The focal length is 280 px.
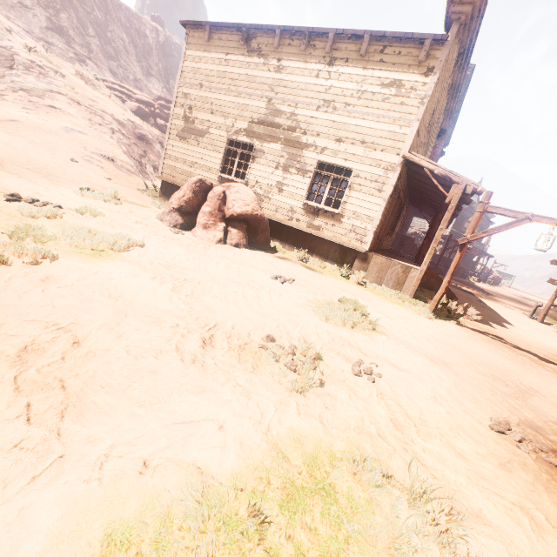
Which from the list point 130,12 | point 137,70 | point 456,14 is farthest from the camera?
point 130,12

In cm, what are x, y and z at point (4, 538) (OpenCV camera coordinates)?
(-112, 106, 114)

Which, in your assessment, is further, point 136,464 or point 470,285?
point 470,285

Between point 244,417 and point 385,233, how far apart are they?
35.9 ft

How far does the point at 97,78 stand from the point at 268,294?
39.9 metres

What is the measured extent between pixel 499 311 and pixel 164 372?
15930mm

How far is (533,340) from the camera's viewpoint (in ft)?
29.3

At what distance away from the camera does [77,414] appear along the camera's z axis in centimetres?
175

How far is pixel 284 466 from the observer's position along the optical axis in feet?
6.05

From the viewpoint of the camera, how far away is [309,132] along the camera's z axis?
31.9ft

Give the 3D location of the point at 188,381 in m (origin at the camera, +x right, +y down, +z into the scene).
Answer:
(-0.75, 0.86, 2.32)

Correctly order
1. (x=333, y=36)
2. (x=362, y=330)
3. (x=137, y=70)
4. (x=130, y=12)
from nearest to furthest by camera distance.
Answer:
(x=362, y=330), (x=333, y=36), (x=137, y=70), (x=130, y=12)

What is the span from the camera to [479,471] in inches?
94.4

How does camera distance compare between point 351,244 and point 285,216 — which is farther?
point 285,216

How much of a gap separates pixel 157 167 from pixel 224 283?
22253 millimetres

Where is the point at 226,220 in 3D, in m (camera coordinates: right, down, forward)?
(-1.58, -1.77, 8.51)

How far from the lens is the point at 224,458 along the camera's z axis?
5.75 ft

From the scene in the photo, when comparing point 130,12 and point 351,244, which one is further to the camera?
point 130,12

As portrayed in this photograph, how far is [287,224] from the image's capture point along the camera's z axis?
1032cm

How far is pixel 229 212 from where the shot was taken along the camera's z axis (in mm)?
8242

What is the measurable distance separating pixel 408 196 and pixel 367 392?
47.4ft

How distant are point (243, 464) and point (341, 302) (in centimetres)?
442

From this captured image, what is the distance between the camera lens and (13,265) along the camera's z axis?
3238 millimetres
